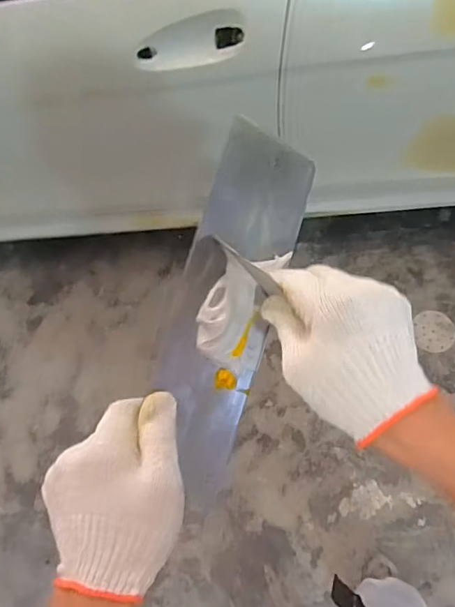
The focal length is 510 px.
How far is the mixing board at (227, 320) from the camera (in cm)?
41.0
